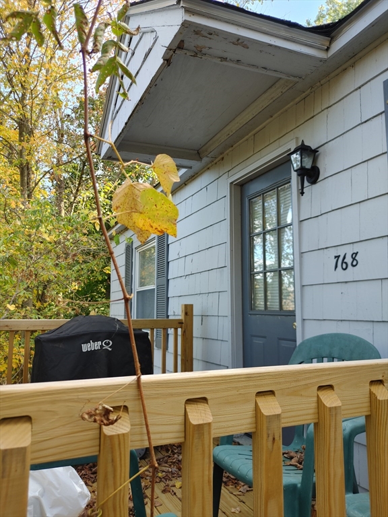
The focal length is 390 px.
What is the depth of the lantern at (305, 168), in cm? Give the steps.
Endpoints: (302, 140), (301, 195)
Physical size ≈ 34.4 cm
Size in pixels = sqrt((302 - 301)^2 + (195 - 140)^2) = 55 px
Depth = focal length * physical size / size in pixels = 390 * 34.4 / 55 = 243.9 cm
